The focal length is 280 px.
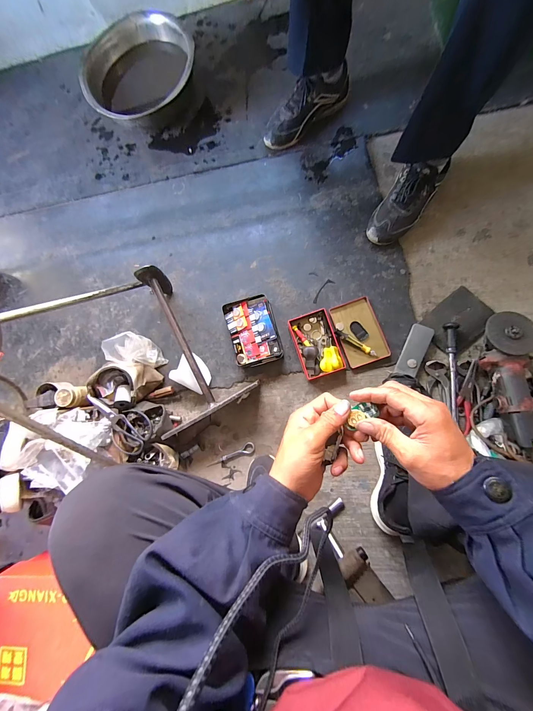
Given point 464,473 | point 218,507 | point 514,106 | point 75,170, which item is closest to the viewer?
point 464,473

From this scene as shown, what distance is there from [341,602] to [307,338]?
0.488 meters

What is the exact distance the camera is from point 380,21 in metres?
0.734

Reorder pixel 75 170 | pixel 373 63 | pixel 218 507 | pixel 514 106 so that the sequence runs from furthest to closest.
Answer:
pixel 75 170, pixel 373 63, pixel 514 106, pixel 218 507

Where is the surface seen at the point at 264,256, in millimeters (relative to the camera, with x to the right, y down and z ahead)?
(-4, -261, 736)

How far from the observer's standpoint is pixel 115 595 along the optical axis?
27.3 centimetres

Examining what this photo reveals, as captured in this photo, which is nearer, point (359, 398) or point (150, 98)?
point (359, 398)

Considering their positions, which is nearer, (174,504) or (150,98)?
(174,504)

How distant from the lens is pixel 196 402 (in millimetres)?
698

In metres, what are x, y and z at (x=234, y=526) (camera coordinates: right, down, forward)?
(-0.033, 0.174, 0.283)

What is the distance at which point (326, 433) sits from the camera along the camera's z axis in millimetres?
307

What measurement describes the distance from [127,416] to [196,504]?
37.1 centimetres

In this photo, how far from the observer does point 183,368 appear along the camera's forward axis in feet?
2.191

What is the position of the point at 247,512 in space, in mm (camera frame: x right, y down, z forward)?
(-19, 162, 289)

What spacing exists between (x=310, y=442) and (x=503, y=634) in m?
0.252

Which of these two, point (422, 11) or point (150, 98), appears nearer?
point (422, 11)

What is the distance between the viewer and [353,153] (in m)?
0.734

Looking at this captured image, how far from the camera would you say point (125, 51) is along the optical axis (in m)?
0.761

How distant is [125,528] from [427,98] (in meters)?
0.749

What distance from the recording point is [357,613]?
0.317m

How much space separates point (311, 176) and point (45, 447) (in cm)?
89.7

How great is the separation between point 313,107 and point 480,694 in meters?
1.029

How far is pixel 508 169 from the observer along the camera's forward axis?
710mm
